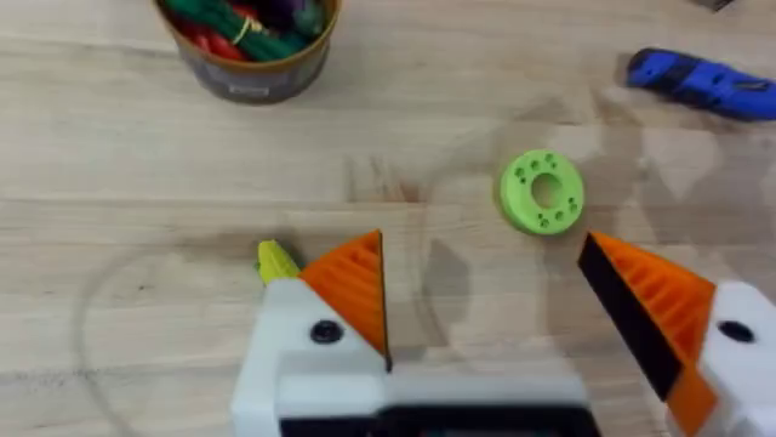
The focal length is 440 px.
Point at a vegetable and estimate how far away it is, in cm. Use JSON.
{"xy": [278, 260], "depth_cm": 37.6}
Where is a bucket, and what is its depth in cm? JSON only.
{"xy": [249, 49], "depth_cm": 34.8}
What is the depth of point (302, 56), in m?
0.329
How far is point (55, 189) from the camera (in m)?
0.366
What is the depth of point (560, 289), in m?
0.462
